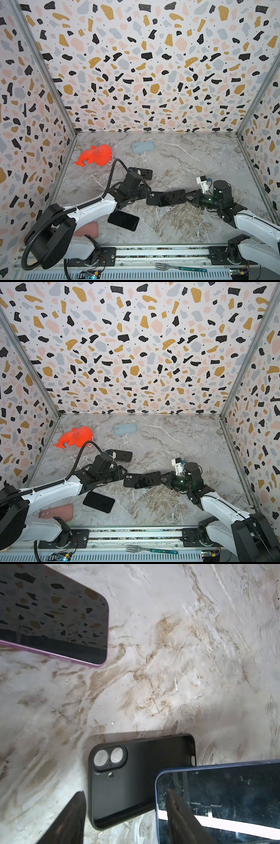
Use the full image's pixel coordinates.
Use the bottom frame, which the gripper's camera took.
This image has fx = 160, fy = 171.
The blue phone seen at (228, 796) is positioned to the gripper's right.
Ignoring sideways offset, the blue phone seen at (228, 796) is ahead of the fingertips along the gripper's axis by 4 centimetres.
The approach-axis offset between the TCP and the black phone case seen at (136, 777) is 7 centimetres.
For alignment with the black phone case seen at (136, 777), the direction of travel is right.
